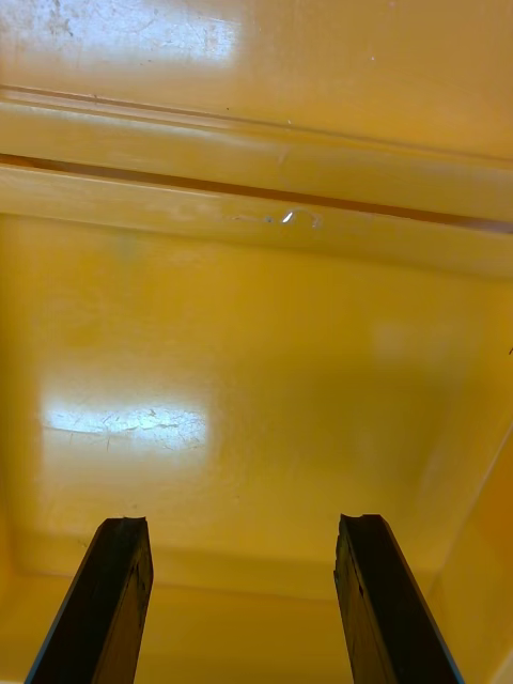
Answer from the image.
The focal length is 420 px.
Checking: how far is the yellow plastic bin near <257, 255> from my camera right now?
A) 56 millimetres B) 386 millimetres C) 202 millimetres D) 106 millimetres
C
